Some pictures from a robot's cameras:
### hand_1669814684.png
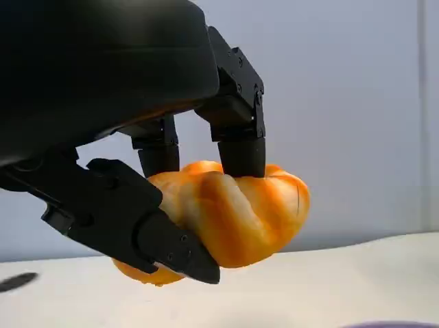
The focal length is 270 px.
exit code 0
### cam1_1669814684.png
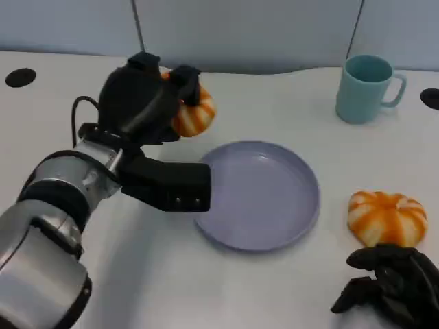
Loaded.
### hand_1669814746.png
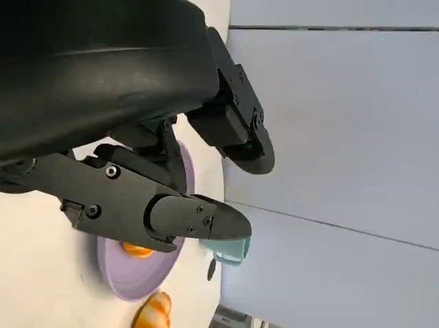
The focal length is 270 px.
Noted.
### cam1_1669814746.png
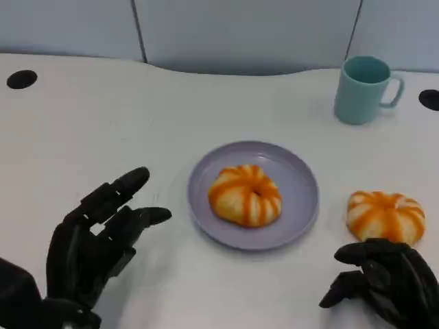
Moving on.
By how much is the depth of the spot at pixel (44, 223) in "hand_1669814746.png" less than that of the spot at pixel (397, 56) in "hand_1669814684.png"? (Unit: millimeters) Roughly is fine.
151 mm
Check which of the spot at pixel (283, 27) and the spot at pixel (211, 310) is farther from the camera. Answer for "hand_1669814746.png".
The spot at pixel (211, 310)
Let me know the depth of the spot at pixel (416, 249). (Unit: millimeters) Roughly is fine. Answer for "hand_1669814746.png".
About 543 mm
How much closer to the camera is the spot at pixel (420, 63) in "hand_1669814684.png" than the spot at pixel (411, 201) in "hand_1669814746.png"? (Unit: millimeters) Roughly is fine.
145 mm
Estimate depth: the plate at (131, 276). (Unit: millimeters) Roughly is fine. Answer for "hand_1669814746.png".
About 338 mm
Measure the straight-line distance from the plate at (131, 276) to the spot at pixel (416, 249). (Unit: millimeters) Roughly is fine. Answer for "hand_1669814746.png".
About 550 mm
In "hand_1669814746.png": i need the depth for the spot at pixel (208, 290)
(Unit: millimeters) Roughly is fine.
About 700 mm
